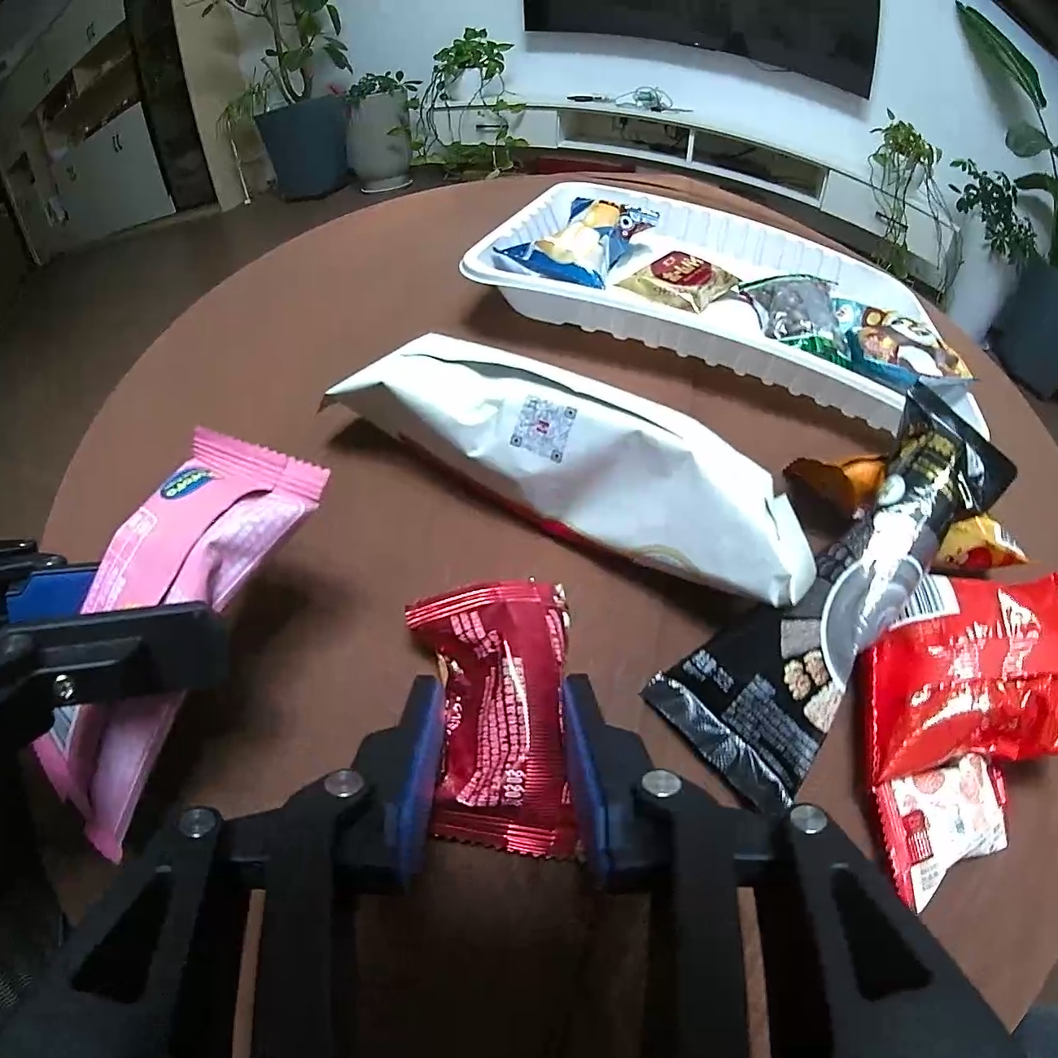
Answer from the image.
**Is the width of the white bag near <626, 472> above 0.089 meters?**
No.

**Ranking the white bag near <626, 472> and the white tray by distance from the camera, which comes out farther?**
The white tray.

